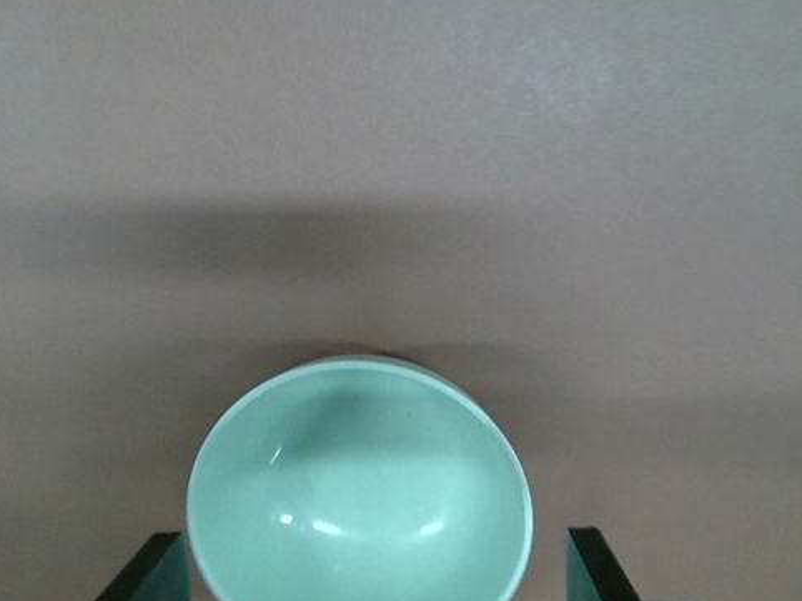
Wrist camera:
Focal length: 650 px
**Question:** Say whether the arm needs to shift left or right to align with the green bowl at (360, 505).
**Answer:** left

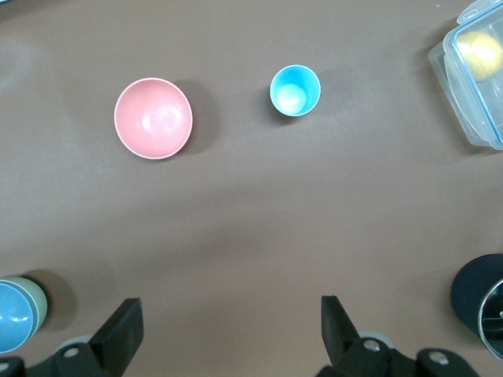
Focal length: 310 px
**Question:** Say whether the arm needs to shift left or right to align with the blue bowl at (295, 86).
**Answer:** right

